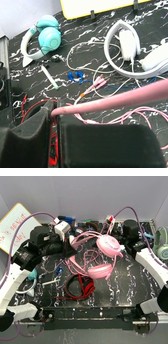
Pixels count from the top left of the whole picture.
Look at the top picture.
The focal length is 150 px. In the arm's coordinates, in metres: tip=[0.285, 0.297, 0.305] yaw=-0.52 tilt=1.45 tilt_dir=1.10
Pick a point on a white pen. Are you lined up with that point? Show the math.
White pen: at (49, 77)
Going straight down, the gripper lands at: (102, 149)
Error right in the picture ≈ -0.143 m
Error up in the picture ≈ 0.243 m
Picture right, in the arm's axes = (cos(yaw), sin(yaw)) = (cos(-0.52), sin(-0.52)) = (0.868, -0.497)
Picture up, in the arm's axes = (-sin(yaw), cos(yaw)) = (0.497, 0.868)
Move = error right × picture right + error up × picture up = -0.143 × (0.868, -0.497) + 0.243 × (0.497, 0.868) = (-0.003, 0.282) m
New position = tip + move = (0.285, 0.297) + (-0.003, 0.282) = (0.282, 0.579) m
Distance to move = √((-0.003)² + 0.282²) = 0.282 m
Lined up (within 0.02 m)? 0.282 ≥ 0.02, so no
